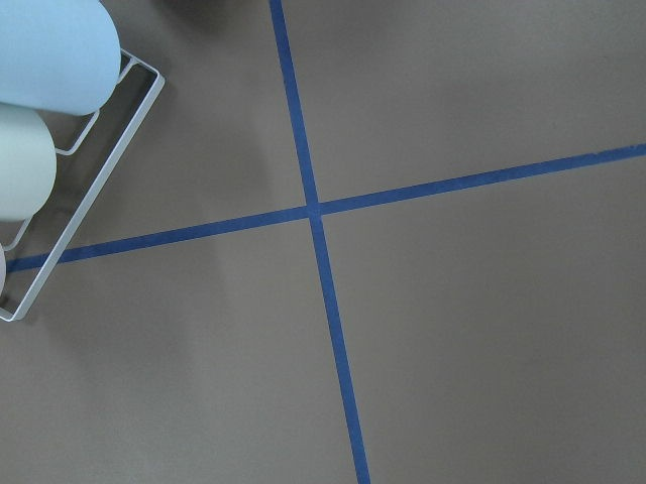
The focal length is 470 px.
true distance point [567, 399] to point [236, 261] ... 28.9 centimeters.
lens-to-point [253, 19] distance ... 38.0 centimeters.
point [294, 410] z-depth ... 37.5 centimeters.
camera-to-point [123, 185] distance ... 37.6 centimeters.
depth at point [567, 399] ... 37.8 centimeters.
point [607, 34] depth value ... 38.5 centimeters.
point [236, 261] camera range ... 37.6 centimeters.
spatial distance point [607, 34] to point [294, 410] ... 40.0 centimeters.
